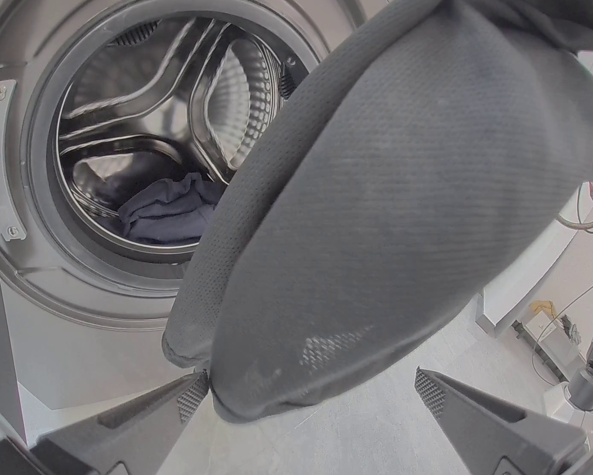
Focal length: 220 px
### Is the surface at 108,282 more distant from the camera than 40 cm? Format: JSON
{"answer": false}

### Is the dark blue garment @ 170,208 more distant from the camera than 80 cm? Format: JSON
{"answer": false}

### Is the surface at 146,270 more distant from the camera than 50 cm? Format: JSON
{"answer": false}

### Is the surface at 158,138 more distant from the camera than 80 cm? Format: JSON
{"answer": false}

